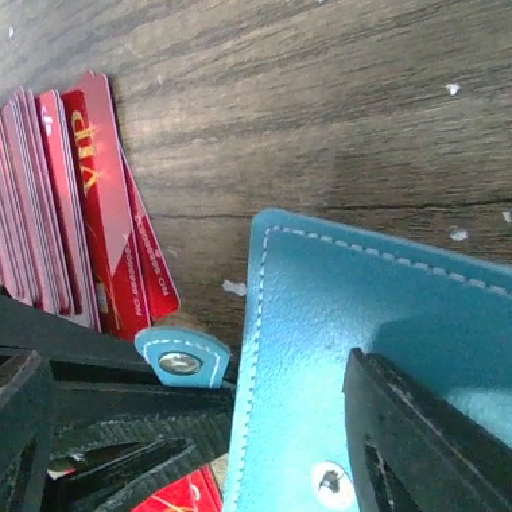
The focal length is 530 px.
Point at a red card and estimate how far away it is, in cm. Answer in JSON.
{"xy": [161, 291], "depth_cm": 16.5}
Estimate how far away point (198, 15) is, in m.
0.139
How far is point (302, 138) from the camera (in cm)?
12.1
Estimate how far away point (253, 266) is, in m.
0.112
